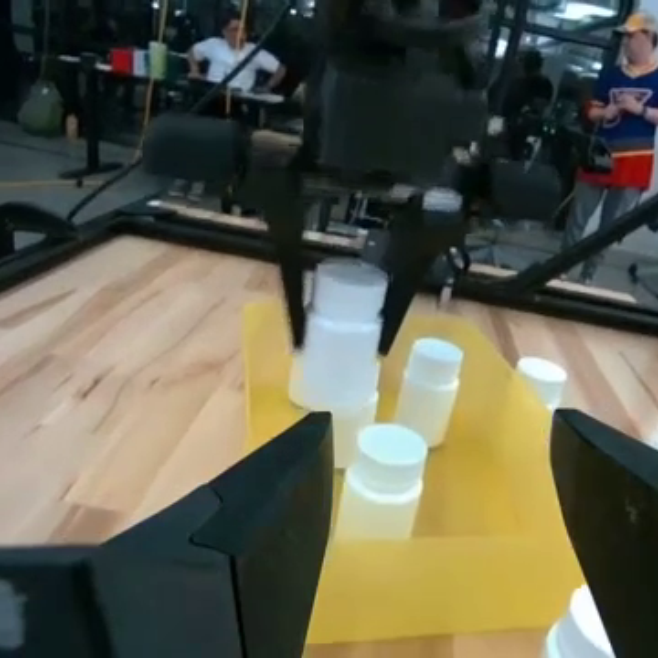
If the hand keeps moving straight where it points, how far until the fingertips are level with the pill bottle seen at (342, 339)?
173 mm.
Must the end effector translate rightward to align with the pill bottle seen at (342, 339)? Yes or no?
No.
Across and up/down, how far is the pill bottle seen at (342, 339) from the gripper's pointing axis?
Left 36 mm; down 44 mm.
